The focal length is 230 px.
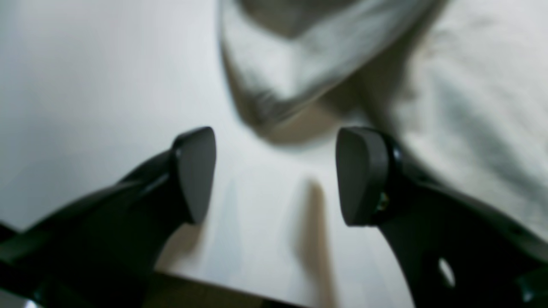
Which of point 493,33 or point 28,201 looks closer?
point 28,201

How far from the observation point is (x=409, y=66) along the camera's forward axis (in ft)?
0.511

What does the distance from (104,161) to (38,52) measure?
73mm

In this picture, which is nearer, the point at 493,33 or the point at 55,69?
the point at 55,69

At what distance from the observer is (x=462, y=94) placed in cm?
15.4

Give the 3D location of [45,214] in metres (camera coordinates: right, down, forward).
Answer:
(-0.125, 0.031, 0.123)

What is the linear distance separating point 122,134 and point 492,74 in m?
0.249

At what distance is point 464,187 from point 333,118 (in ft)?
0.320

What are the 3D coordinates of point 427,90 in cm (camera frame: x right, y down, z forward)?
(10.0, -4.5, 15.5)

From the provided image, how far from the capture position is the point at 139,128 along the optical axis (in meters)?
0.133

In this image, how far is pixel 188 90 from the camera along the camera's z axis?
0.454 ft

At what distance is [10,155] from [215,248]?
12.1 cm

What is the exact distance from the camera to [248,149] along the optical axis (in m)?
0.140

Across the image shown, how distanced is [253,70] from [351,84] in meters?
0.066

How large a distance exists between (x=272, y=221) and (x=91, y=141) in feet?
0.366

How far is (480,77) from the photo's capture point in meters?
0.161

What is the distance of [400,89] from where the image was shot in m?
0.153

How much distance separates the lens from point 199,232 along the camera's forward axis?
0.434 feet

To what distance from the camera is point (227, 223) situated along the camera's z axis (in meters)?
0.135

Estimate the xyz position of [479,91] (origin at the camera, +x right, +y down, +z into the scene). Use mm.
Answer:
(137, -44, 156)
